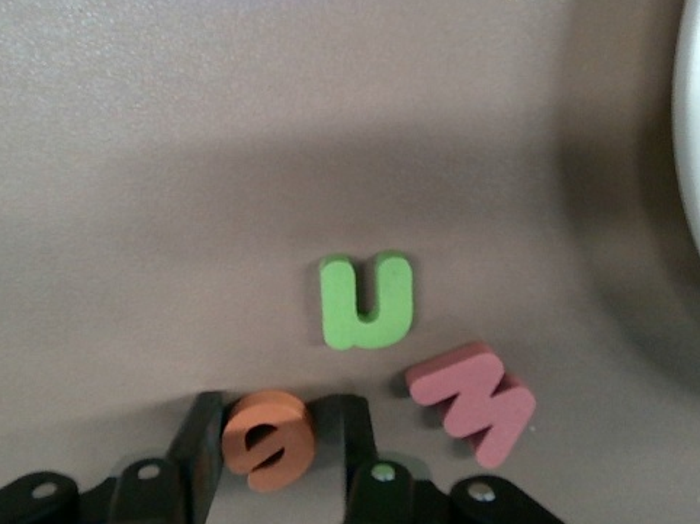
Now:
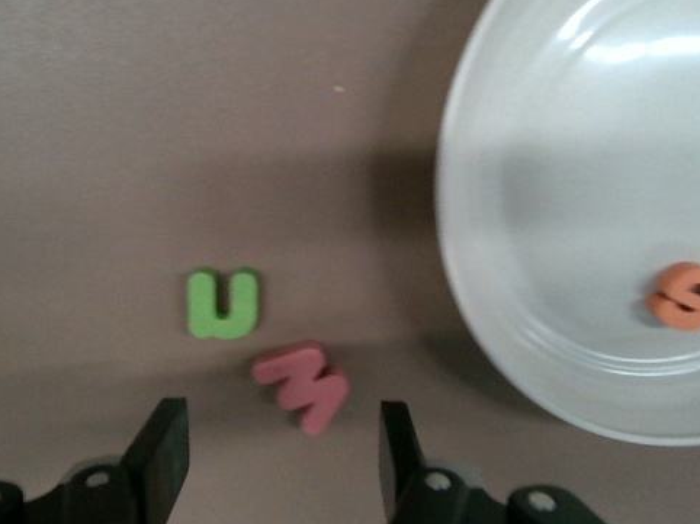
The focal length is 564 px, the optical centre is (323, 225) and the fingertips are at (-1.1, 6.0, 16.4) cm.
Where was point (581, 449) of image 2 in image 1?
out of view
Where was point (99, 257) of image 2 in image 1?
[198, 250]
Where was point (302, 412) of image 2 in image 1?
[477, 439]
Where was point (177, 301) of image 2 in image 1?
[305, 301]
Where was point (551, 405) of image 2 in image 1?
out of view
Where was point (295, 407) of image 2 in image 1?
[468, 432]
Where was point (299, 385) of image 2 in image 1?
[472, 403]
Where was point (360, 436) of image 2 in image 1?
[553, 465]
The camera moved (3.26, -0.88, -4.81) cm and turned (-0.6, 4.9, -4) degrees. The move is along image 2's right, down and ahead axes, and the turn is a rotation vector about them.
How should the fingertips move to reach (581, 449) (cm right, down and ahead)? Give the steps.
Same point in image 1: out of view, so can't triangulate
Depth by eye: about 22.6 cm
Right of the camera: about 10.5 cm
Down from the camera: about 9.1 cm
From the fingertips = (right, down, depth) - fingertips = (10.5, 9.1, 22.6) - (-1.1, 6.0, 16.4) = (11.6, 3.1, 6.2) cm
Between the fingers? no
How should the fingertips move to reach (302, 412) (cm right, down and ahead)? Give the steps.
Same point in image 1: (477, 439)
Lens distortion: small
With the camera's turn undone = (477, 439) rotated by (0.6, -4.9, 4) degrees = (411, 437)
Shift in x = 411 - 302 = 109 px
Pixels from centre = 411 - 323 = 88 px
Depth = (focal length * move right - pixels from centre * move ahead) / shift = (564 * 3.26 - 88 * (-4.81)) / 109 = (1838.64 - (-423.28)) / 109 = 2261.92 / 109 = 20.8 cm
Right of the camera = (x - centre x) * depth / focal length = (302 - 323) * 20.8 / 564 = -0.8 cm
Down from the camera = (y - centre y) * depth / focal length = (412 - 225) * 20.8 / 564 = 6.9 cm
From the fingertips = (right, down, depth) - fingertips = (-0.8, 6.9, 20.8) - (-1.1, 6.0, 16.4) = (0.3, 0.9, 4.4) cm
Between the fingers? no
